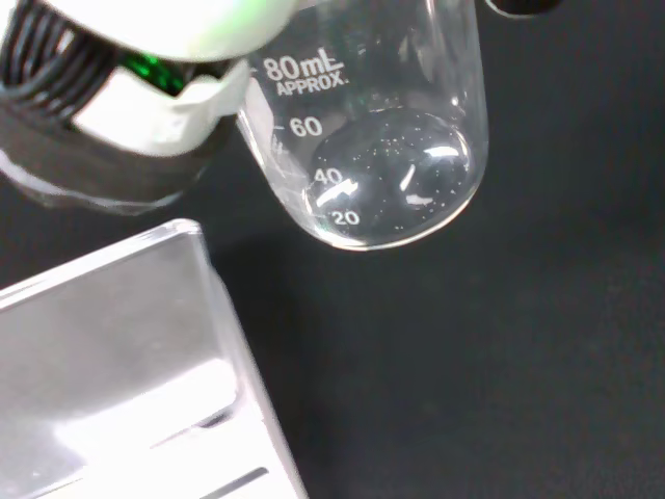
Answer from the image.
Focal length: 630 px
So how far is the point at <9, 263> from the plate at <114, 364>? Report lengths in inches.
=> About 7.2 in
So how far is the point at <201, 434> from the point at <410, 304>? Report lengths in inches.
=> About 6.3 in
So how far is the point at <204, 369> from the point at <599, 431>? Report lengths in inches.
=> About 9.8 in
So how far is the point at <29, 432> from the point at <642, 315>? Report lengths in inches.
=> About 15.9 in
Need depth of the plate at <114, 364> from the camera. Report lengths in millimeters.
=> About 450 mm
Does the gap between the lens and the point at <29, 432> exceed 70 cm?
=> No
